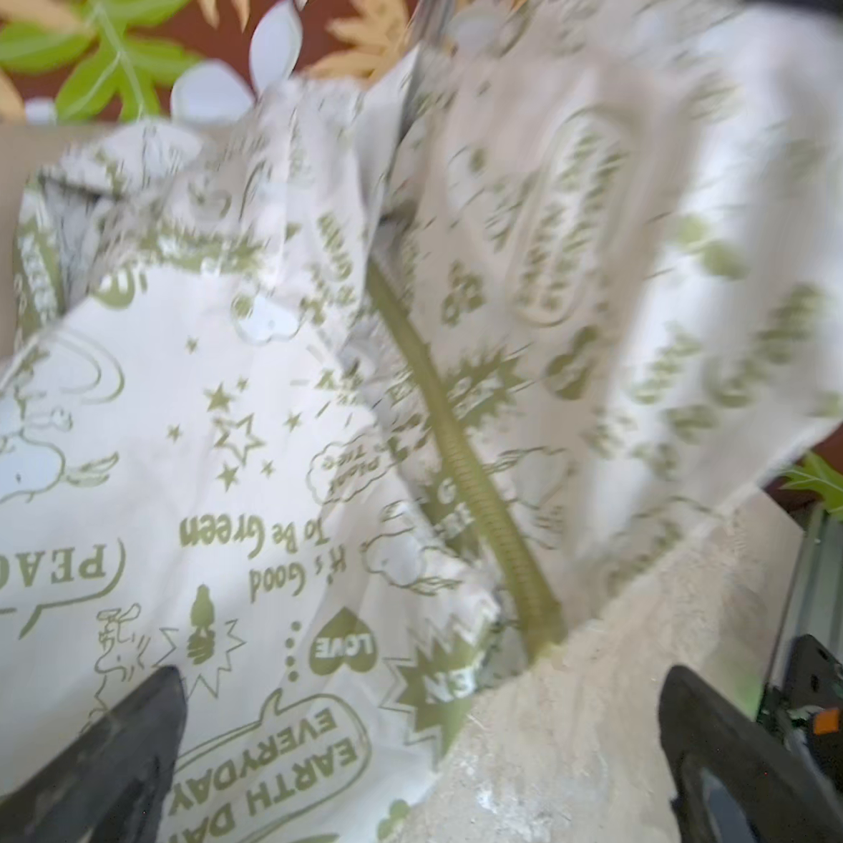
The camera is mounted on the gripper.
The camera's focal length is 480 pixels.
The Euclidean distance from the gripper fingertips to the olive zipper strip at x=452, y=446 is 129 millimeters.
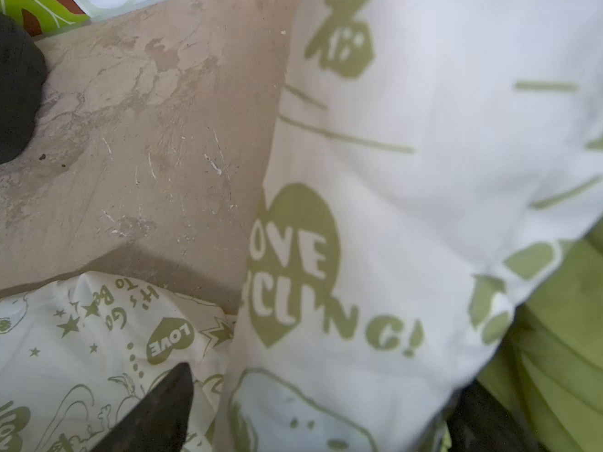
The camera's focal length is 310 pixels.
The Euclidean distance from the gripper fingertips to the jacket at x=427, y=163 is 74 millimeters.
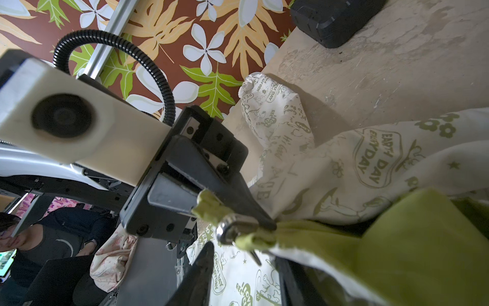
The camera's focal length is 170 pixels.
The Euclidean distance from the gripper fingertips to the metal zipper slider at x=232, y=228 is 29 millimeters.
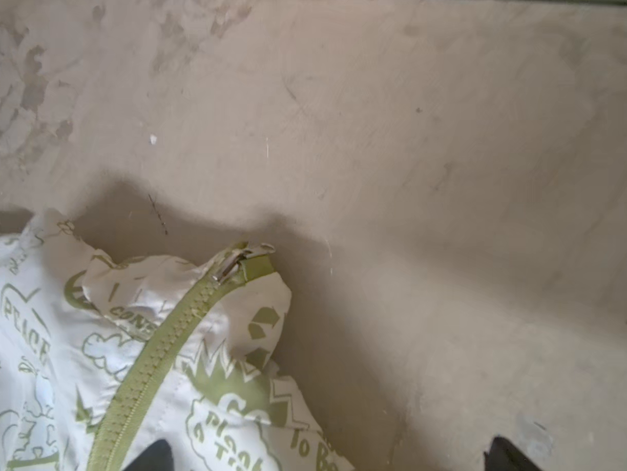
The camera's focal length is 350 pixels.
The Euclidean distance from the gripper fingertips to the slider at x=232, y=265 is 89 millimeters.
